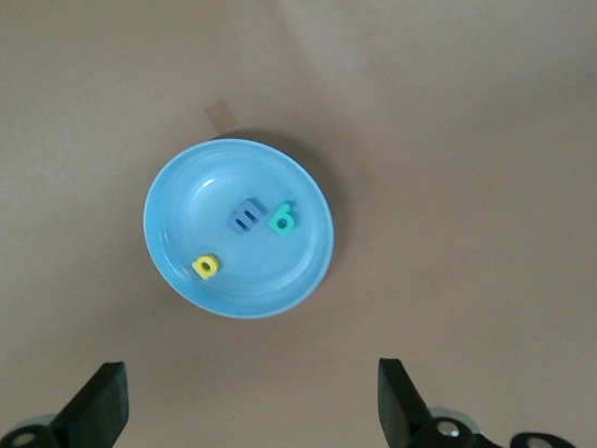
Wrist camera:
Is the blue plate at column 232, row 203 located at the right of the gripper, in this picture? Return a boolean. false
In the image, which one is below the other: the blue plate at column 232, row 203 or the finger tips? the finger tips
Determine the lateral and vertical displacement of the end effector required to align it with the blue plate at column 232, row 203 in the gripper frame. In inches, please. 1.6 in left and 1.7 in up
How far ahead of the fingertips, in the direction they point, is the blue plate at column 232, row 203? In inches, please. 11.2 in
